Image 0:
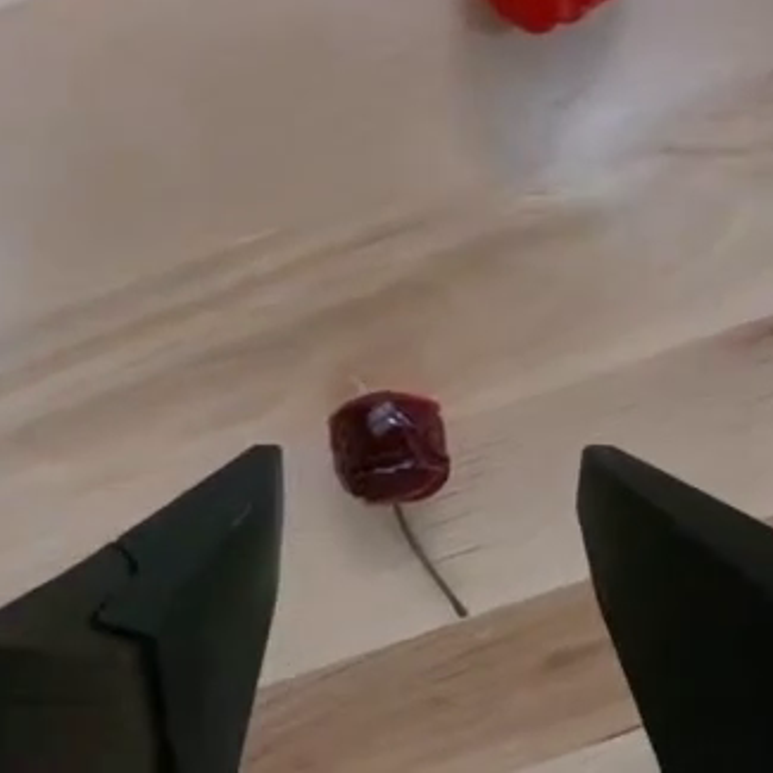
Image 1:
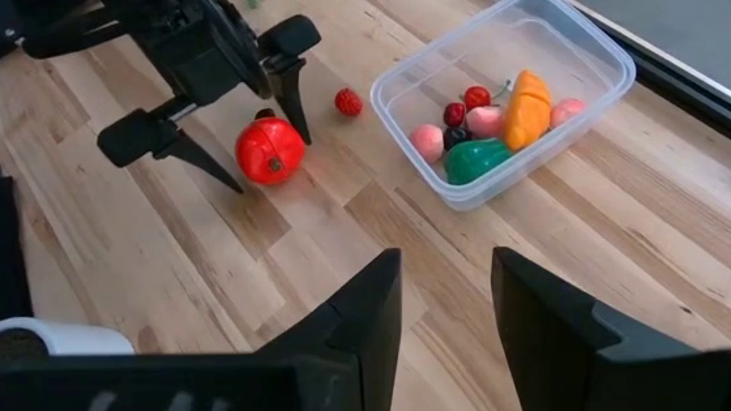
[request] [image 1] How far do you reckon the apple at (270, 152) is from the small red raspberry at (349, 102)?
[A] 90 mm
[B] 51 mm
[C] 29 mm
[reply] A
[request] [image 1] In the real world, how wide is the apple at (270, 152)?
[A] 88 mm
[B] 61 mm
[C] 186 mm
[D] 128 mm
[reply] B
